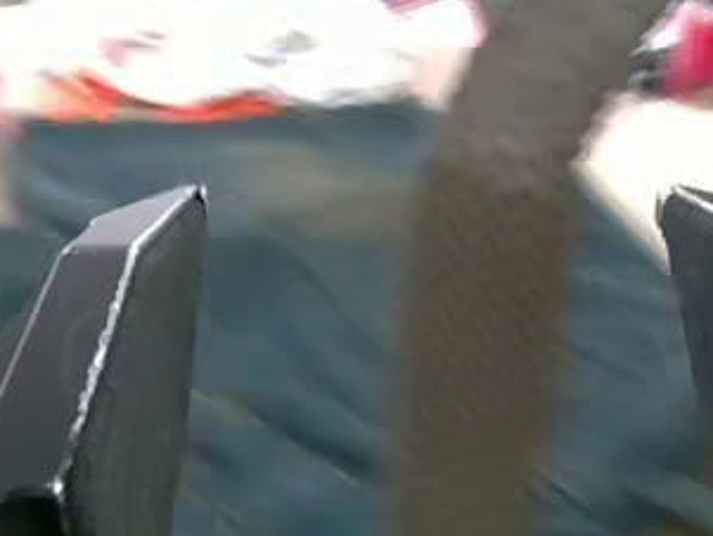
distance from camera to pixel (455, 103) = 6.0 in
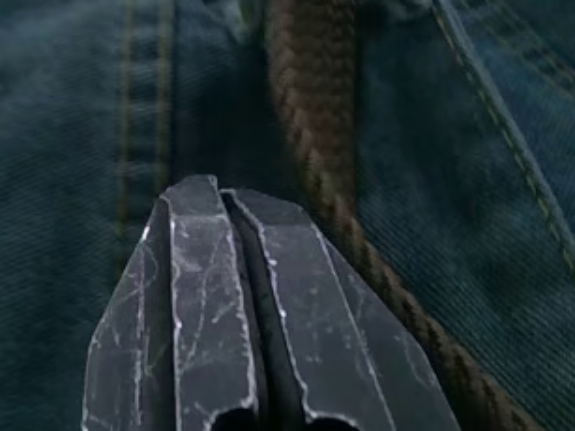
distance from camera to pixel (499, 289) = 4.7 in
